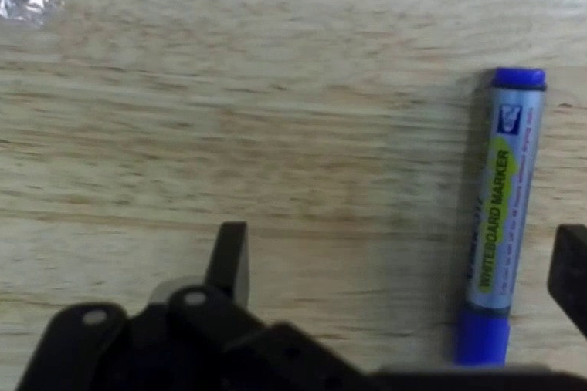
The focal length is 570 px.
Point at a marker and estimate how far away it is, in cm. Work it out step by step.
Location: (519, 83)
Endpoints: (475, 213), (524, 220)
Size in pixels = sqrt((524 - 475)^2 + (220 - 213)^2) = 49 px
Physical size: about 1.7 cm
Distance from the camera = focal length * physical size / size in pixels = 570 * 1.7 / 49 = 19.8 cm
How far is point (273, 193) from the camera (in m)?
0.21
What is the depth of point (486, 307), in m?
0.21
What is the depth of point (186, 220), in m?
0.22
